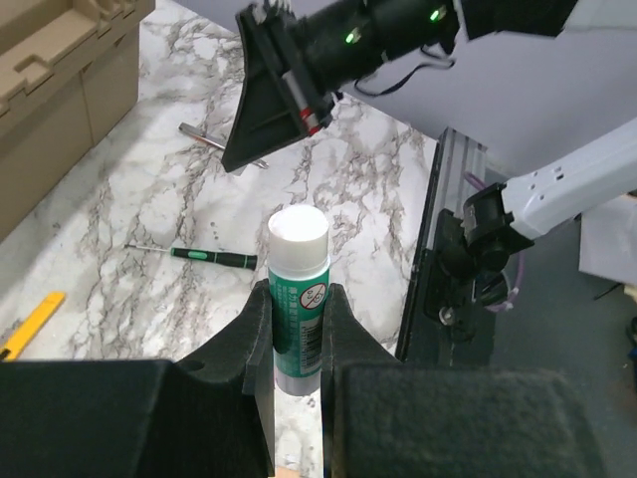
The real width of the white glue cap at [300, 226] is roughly 0.6 in.
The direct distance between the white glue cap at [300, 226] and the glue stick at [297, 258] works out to 0.4 in.
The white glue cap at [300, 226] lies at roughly 4.3 in from the camera.
